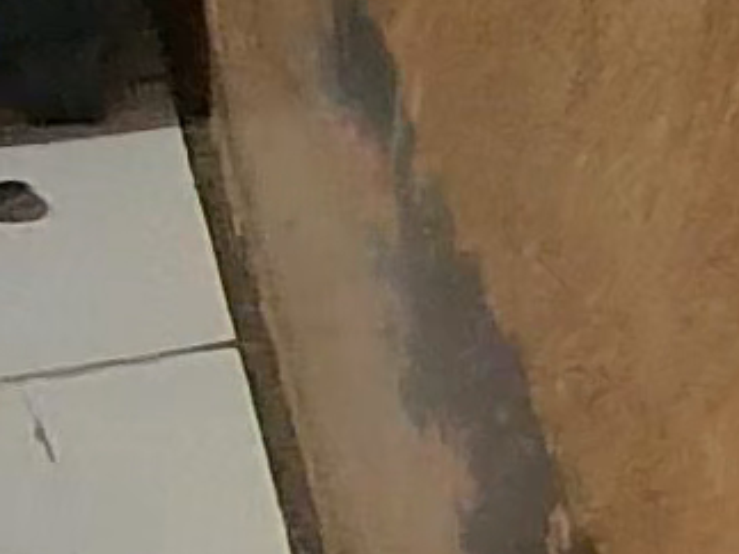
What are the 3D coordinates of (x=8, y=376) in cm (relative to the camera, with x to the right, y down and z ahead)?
(-25.7, 7.1, 94.5)

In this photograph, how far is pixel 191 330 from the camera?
989 mm

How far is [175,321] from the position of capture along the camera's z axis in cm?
99.5

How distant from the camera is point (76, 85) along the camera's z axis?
43.05 inches

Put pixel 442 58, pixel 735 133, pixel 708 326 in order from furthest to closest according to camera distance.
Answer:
pixel 442 58, pixel 708 326, pixel 735 133

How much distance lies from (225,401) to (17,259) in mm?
206

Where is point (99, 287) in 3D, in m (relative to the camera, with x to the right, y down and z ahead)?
(-0.204, 0.008, 1.008)

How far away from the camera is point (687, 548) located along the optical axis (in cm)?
32.1

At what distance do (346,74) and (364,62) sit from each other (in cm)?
2.3

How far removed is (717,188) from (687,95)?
22 millimetres

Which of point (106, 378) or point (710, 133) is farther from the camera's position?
point (106, 378)

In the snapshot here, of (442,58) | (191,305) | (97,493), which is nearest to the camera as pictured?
(442,58)

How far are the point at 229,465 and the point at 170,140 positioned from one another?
0.319 m

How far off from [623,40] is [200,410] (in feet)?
2.212

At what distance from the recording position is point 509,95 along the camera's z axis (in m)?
0.398

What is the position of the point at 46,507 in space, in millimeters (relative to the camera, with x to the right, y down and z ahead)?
(-213, 151, 876)

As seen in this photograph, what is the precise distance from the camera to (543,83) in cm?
36.7

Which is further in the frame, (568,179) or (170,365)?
(170,365)

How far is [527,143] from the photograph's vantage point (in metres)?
0.388

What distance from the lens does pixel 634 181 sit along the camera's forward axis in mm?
313

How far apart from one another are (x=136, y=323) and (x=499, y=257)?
1.976 ft

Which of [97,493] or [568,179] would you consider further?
[97,493]

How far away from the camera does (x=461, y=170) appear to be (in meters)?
0.451
